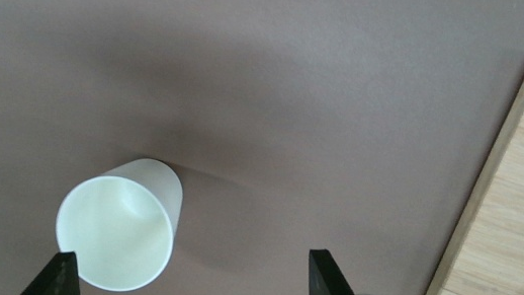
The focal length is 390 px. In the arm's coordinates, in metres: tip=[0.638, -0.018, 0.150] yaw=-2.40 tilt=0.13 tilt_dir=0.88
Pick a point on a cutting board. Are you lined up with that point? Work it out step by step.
Cutting board: pixel (487, 274)
Where the gripper would land: (226, 163)
Error right in the image ≈ 0.192 m
Error up in the image ≈ -0.076 m
Image right, in the arm's axes = (cos(yaw), sin(yaw)) = (cos(-2.40), sin(-2.40)) = (-0.737, -0.675)
Image up, in the arm's axes = (-sin(yaw), cos(yaw)) = (0.675, -0.737)
Move = error right · image right + error up · image up = 0.192 · (-0.737, -0.675) + (-0.076) · (0.675, -0.737) = (-0.193, -0.074) m
Target = tip + move = (0.638, -0.018) + (-0.193, -0.074) = (0.445, -0.092) m
Length of the move = √((-0.193)² + (-0.074)²) = 0.207 m
Lined up (within 0.02 m)? 0.207 ≥ 0.02, so no
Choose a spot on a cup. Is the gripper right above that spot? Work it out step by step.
Cup: pixel (118, 218)
Where the gripper would land: (226, 163)
Error right in the image ≈ -0.083 m
Error up in the image ≈ -0.042 m
Image right, in the arm's axes = (cos(yaw), sin(yaw)) = (cos(-2.40), sin(-2.40)) = (-0.737, -0.675)
Image up, in the arm's axes = (-sin(yaw), cos(yaw)) = (0.675, -0.737)
Move = error right · image right + error up · image up = -0.083 · (-0.737, -0.675) + (-0.042) · (0.675, -0.737) = (0.033, 0.087) m
Target = tip + move = (0.638, -0.018) + (0.033, 0.087) = (0.671, 0.069) m
Length of the move = √(0.033² + 0.087²) = 0.093 m
Lined up (within 0.02 m)? 0.093 ≥ 0.02, so no
